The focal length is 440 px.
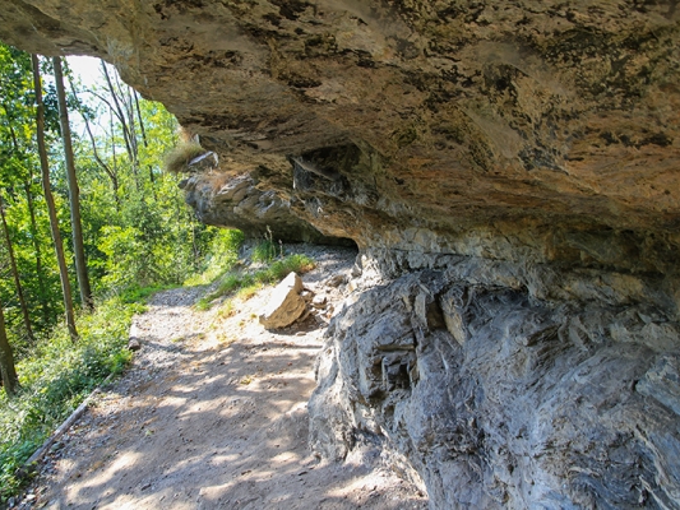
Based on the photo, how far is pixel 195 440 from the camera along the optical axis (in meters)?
5.69

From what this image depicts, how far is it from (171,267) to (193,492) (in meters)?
14.4

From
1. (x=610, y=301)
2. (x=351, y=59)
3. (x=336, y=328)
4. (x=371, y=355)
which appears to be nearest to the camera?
(x=351, y=59)

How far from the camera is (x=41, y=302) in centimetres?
1636

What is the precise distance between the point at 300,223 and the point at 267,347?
5.73 m

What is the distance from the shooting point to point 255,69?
2.10 m

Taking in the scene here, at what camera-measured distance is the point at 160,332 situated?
10155mm

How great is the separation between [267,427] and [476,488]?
11.0 feet

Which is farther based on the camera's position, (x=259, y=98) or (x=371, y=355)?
(x=371, y=355)

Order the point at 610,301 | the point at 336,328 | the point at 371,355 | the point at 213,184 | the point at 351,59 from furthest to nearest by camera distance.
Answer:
the point at 213,184
the point at 336,328
the point at 371,355
the point at 610,301
the point at 351,59

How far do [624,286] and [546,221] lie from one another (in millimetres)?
627

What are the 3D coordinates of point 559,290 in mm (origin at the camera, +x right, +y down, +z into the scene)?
(1391, 222, 2800)

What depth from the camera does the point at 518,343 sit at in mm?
2783

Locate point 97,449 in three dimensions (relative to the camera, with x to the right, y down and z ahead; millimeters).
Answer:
(-3255, 2613, 5981)

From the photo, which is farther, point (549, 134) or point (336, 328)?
point (336, 328)

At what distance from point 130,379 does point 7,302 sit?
35.0ft

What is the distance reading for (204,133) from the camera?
9.91ft

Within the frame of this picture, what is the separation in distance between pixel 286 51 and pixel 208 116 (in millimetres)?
962

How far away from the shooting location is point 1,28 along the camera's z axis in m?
2.53

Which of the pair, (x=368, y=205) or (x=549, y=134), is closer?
(x=549, y=134)

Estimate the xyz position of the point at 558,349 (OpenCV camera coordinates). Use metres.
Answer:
(1.28, 0.56, 2.59)

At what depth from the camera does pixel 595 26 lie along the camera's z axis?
1.23m

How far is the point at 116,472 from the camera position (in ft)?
17.6
